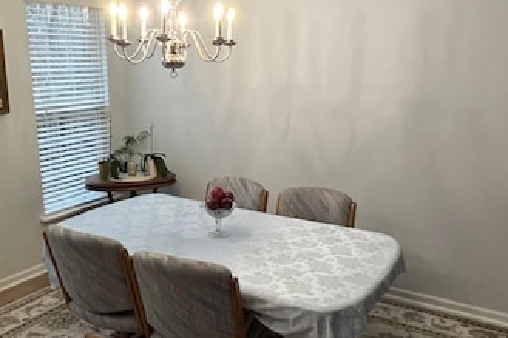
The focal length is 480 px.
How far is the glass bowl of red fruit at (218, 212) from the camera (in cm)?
248.2
